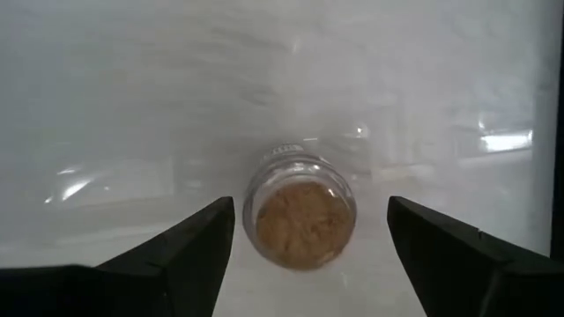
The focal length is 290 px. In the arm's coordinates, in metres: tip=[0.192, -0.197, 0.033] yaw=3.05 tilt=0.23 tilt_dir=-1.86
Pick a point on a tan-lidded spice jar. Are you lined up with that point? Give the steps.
Tan-lidded spice jar: at (300, 206)
Spot straight below the gripper: (314, 208)
Error right in the picture: about -0.008 m
Error up in the picture: about 0.006 m
Picture right, in the arm's axes = (cos(yaw), sin(yaw)) = (cos(3.05), sin(3.05)) = (-0.996, 0.091)
Picture up, in the arm's axes = (-sin(yaw), cos(yaw)) = (-0.091, -0.996)
Move = error right * picture right + error up * picture up = -0.008 * (-0.996, 0.091) + 0.006 * (-0.091, -0.996) = (0.007, -0.007) m
Goal = tip + move = (0.192, -0.197) + (0.007, -0.007) = (0.199, -0.204) m
Distance to move = sqrt(0.007^2 + (-0.007)^2) = 0.010 m
Lined up (within 0.02 m)? 0.010 < 0.02, so yes
